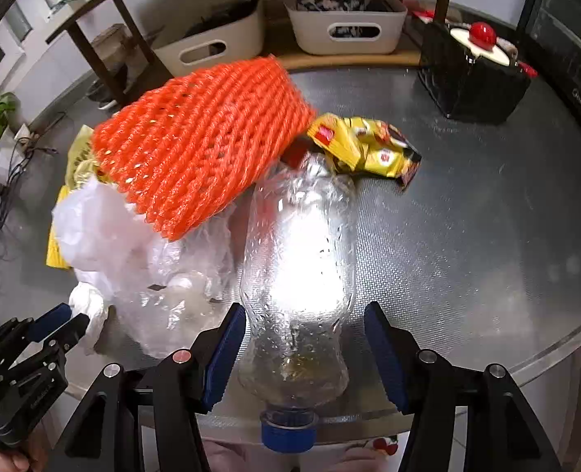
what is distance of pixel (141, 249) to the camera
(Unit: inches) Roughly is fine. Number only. 6
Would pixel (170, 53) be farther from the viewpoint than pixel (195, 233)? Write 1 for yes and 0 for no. 1
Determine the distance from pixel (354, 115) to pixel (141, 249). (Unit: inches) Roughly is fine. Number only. 8
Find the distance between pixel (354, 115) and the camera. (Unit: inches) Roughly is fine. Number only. 8
